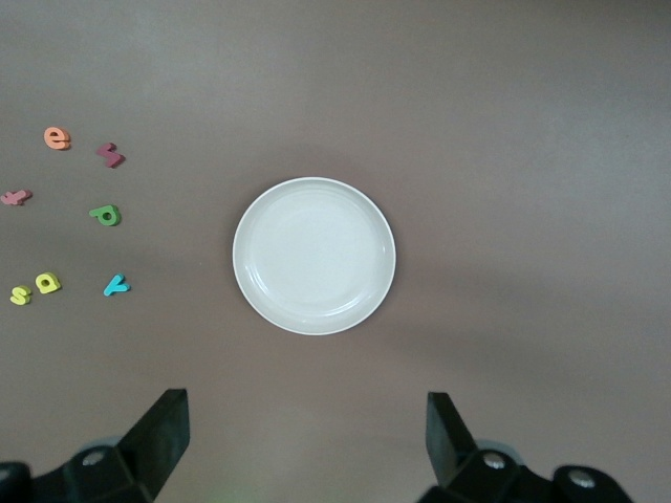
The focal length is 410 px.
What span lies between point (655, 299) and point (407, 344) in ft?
1.064

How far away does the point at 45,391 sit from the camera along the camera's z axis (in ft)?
1.889

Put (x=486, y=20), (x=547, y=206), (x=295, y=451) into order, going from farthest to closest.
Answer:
(x=295, y=451)
(x=547, y=206)
(x=486, y=20)

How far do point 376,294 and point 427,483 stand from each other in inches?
12.07

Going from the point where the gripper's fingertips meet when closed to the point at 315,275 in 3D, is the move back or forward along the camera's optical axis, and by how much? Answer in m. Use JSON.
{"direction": "forward", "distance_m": 0.356}

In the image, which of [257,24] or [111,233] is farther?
[111,233]

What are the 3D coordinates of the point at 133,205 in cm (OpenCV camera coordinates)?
(-25.8, -6.0, 50.9)

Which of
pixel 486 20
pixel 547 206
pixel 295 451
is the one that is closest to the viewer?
pixel 486 20

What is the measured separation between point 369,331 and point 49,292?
1.404 feet

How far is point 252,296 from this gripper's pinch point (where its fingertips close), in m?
0.363

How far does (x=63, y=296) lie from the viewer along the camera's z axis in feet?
1.775

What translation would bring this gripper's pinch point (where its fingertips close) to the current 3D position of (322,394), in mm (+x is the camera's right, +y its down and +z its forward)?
(-11, 137, 399)

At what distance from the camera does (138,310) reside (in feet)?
1.782

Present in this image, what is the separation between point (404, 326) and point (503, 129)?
0.272 metres

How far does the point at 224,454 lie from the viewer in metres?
0.591

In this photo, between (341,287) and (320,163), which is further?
(341,287)

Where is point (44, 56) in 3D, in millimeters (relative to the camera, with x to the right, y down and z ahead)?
(-343, -231, 470)

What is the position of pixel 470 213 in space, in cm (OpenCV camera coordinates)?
(16.3, -4.9, 49.9)

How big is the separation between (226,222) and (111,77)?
0.215m

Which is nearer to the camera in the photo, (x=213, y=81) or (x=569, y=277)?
(x=213, y=81)

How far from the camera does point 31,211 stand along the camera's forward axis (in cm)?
51.4

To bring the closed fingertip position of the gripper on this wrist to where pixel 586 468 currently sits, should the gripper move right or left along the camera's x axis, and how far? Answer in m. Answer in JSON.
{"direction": "right", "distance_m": 0.072}

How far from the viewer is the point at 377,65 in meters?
0.463

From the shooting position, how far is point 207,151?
1.612 ft

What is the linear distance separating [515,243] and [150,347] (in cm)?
50.3

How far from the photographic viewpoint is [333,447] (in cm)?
58.1

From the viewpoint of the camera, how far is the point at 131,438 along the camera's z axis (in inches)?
4.55
